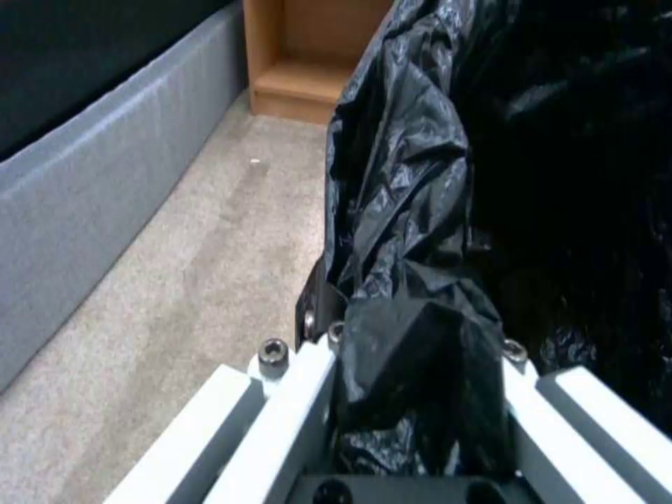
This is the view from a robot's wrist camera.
Operator: Checking: how far is point (x=46, y=148) from my camera right now? In millimeters, please.
Robot: 459
Operator: how about point (x=245, y=278), is it farther than 1400 mm from the camera
(Y/N)
Robot: N
Operator: Distance of point (x=244, y=300) from the lens? In millimeters, please.
Robot: 559
Operator: In three-dimensional space, how far apart are point (x=80, y=472) and point (x=56, y=29)? In millimeters, please.
Robot: 436
Operator: Please identify which of point (x=56, y=29) and point (x=105, y=99) is nearest the camera.
Robot: point (x=56, y=29)
Operator: Guess how far point (x=80, y=472) is from the lens. In millimeters, please.
Robot: 389
Operator: What's the distance between point (x=46, y=148) and point (x=244, y=300)? In millimeters, please.
Robot: 310
